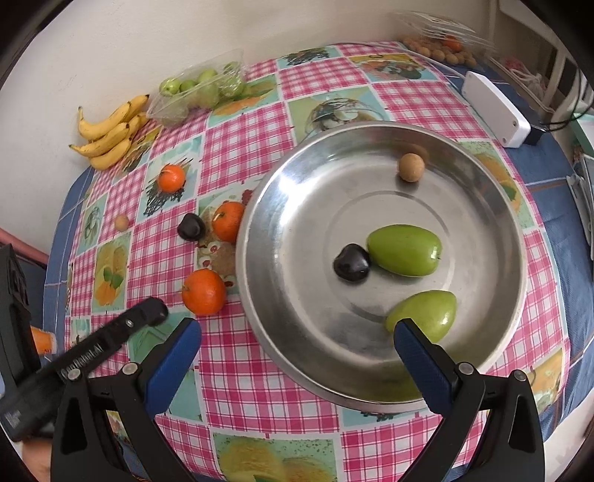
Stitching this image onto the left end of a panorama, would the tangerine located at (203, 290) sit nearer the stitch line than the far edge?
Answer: No
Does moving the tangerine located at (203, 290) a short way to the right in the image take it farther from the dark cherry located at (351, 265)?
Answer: No
